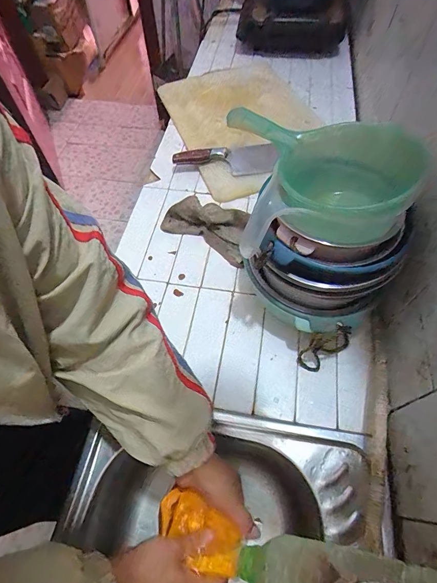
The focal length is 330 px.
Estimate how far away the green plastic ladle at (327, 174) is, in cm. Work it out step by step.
Endpoints: (241, 251), (426, 152)
Actual span ≈ 30.9 cm
Apparent span = √((426 − 241)² + (251 − 152)²) = 210 px
Distance = focal length × actual span ÷ apparent span = 330 × 30.9 ÷ 210 = 48.6 cm
